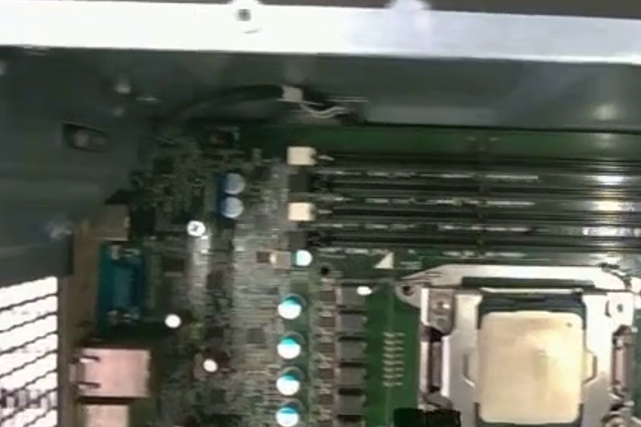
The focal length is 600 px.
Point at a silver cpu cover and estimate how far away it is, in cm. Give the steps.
Location: (526, 355)
Edge pixels: (422, 361), (629, 361)
Size in pixels = 629 - 422 = 207 px
Physical size ≈ 8.0 cm
Distance from the camera = focal length × physical size / size in pixels = 600 × 8.0 / 207 = 23.2 cm
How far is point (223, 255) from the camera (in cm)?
23.2
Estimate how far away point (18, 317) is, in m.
0.173
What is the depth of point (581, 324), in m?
0.228
